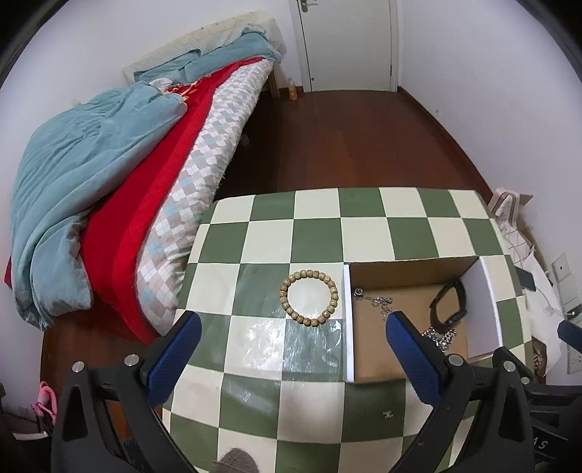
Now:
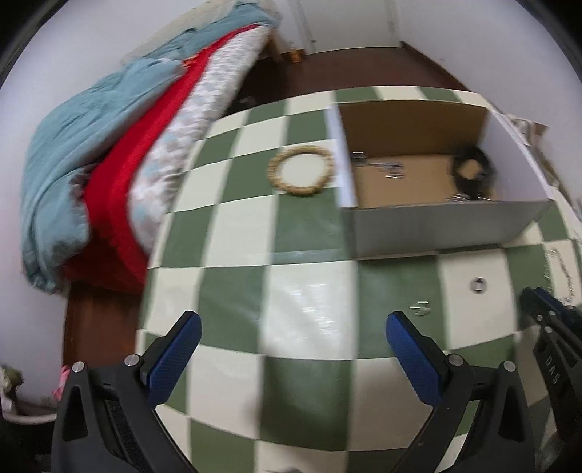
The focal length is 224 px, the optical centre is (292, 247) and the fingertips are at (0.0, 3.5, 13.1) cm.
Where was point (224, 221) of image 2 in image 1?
[237, 335]
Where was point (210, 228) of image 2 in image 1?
[224, 339]
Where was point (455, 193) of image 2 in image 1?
[430, 327]
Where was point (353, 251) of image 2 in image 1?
[344, 380]
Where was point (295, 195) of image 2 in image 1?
[302, 324]
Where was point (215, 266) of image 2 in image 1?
[233, 374]
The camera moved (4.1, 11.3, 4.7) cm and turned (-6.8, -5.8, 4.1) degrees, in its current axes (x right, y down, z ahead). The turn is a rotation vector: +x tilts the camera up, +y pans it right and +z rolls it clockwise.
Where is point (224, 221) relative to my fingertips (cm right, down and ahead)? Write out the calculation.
Match in image 1: (237, 335)
Lens distortion: too large to triangulate
Estimated depth ≈ 23.8 cm
Right of the camera ≈ -7.5 cm
Down from the camera ≈ -2.8 cm
Offset = (right, down, depth) − fingertips = (-7.5, -2.8, 23.8) − (0.0, 3.5, 13.1) = (-7.5, -6.3, 10.7) cm
Between the fingers? no
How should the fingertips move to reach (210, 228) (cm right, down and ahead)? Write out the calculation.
Match in image 1: (224, 339)
Lens distortion: too large to triangulate
Estimated depth ≈ 23.9 cm
Right of the camera ≈ -9.3 cm
Down from the camera ≈ -2.1 cm
Offset = (right, down, depth) − fingertips = (-9.3, -2.1, 23.9) − (0.0, 3.5, 13.1) = (-9.3, -5.6, 10.8) cm
Between the fingers? no
